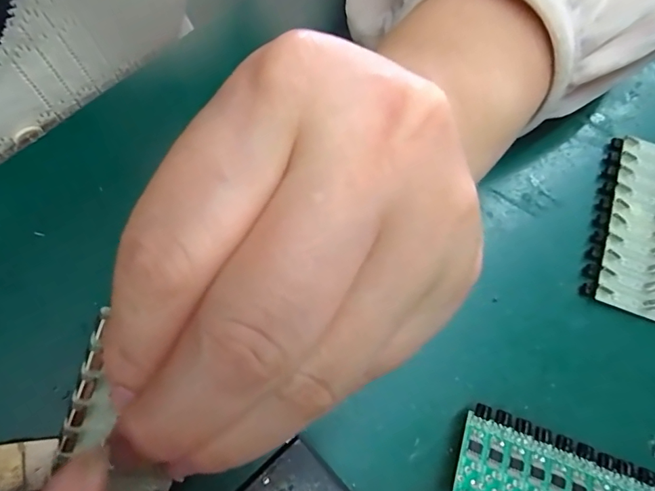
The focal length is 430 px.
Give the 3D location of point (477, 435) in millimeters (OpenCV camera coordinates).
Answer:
(54, 71, 161)

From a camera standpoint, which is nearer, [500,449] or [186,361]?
[186,361]

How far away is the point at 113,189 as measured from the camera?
0.182 m

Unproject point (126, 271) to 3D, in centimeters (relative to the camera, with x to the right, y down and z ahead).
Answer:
(-3.7, 0.5, 7.2)

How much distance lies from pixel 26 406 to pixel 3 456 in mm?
19

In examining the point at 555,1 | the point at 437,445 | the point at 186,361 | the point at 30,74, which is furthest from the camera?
the point at 30,74

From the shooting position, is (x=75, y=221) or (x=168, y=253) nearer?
(x=168, y=253)

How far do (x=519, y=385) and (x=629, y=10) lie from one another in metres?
0.133

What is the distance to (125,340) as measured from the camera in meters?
0.078

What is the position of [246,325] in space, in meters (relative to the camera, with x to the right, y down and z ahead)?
(-0.014, 0.013, 0.067)

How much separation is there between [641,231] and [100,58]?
10.47 inches

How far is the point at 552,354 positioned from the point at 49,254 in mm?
216

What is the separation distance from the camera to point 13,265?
165 mm

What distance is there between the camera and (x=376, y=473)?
16.2 centimetres

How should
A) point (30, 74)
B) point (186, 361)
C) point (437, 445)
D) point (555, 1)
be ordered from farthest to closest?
point (30, 74)
point (437, 445)
point (555, 1)
point (186, 361)

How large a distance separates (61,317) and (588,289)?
0.726 feet

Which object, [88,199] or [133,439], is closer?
[133,439]

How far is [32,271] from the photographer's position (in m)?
0.166

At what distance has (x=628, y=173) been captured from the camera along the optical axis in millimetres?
209

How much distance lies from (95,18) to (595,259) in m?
0.252

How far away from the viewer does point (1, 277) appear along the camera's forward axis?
16.4 cm

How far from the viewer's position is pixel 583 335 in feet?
0.631

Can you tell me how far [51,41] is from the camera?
0.192m
